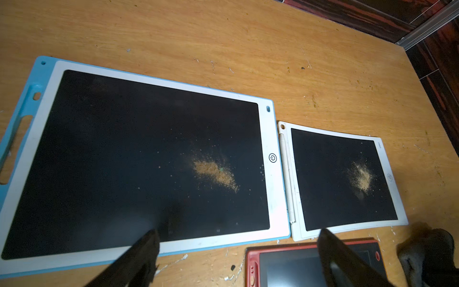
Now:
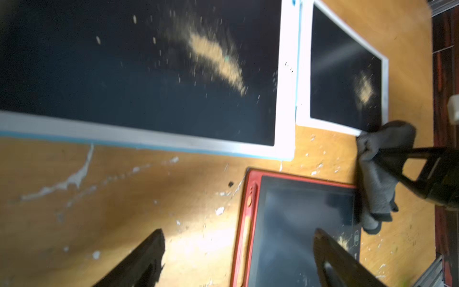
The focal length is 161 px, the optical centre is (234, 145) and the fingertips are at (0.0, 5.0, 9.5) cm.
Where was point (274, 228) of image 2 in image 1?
out of view
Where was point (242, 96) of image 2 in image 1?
[236, 193]
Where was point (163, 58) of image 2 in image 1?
[177, 186]
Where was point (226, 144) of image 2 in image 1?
[226, 237]
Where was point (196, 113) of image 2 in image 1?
[201, 218]
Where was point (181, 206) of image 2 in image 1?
out of view
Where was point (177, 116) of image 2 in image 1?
[187, 224]
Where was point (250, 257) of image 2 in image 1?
out of view
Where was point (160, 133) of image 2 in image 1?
[175, 241]
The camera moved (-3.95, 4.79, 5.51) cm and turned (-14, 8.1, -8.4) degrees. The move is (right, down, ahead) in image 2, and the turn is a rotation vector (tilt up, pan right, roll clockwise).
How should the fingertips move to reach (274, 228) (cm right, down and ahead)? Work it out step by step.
Same point in image 1: out of view, so can't triangulate
Depth by eye ≈ 17.0 cm
Right of the camera ≈ 4.1 cm
Down from the camera ≈ 8.3 cm
From the fingertips = (right, down, depth) - fingertips = (4.1, 8.3, 17.0) - (0.0, 5.0, 9.5) = (4.1, 3.3, 7.5) cm
Would the fingertips close on that exact spot? no
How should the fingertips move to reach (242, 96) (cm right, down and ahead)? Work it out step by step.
Same point in image 1: (236, 193)
Lens distortion: small, but non-square pixels can throw off triangulation
Depth by eye ≈ 15.3 cm
Right of the camera ≈ 0.8 cm
Down from the camera ≈ -4.4 cm
From the fingertips = (right, down, depth) - fingertips = (0.8, -4.4, 15.3) - (0.0, 5.0, 9.5) = (0.8, -9.4, 5.8) cm
Would the fingertips close on that exact spot? no
